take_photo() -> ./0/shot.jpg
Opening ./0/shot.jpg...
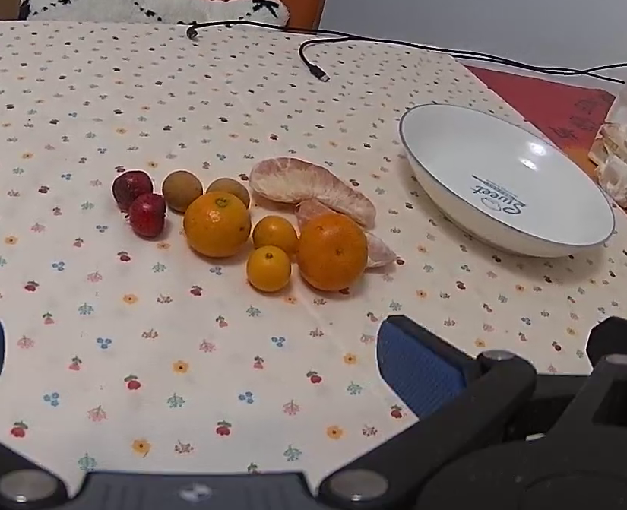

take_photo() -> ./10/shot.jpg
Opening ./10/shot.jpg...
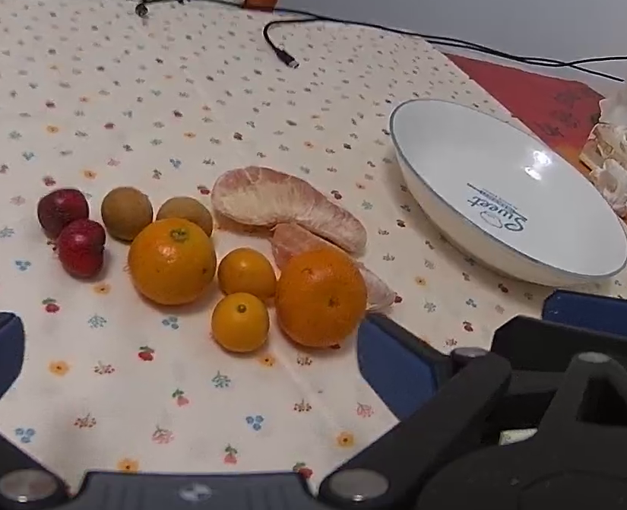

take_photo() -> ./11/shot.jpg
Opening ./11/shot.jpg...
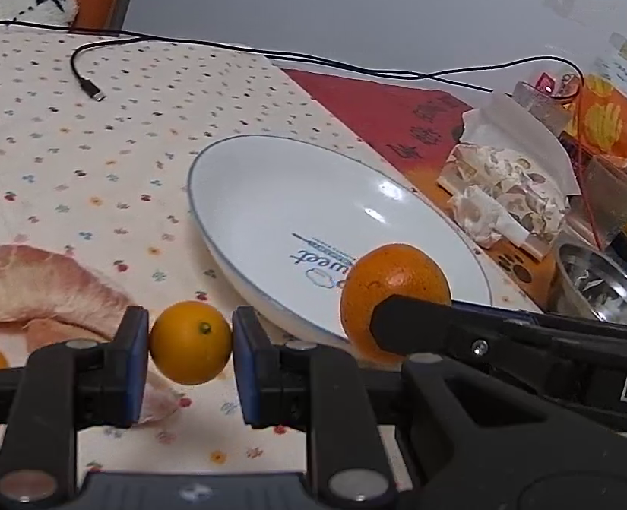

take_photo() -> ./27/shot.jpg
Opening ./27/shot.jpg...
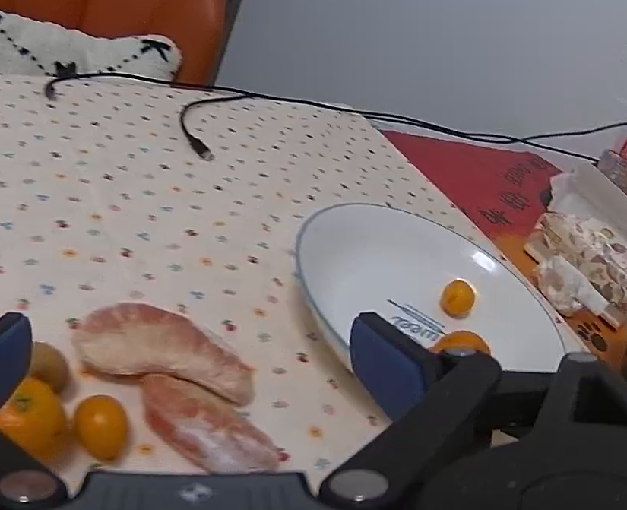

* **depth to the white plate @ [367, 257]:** 40.5 centimeters
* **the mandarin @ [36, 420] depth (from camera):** 18.6 centimeters
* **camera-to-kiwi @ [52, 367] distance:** 21.8 centimeters
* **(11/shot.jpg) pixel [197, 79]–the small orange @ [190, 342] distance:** 42.4 centimeters
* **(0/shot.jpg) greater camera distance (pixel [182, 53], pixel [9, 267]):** pixel [182, 53]
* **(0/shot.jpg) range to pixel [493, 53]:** 127.4 centimeters
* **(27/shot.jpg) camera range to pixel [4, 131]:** 37.5 centimeters
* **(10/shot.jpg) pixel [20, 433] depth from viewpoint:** 17.3 centimeters
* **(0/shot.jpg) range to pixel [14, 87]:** 40.6 centimeters
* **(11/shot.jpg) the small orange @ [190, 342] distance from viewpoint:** 14.9 centimeters
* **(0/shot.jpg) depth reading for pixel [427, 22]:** 146.8 centimeters
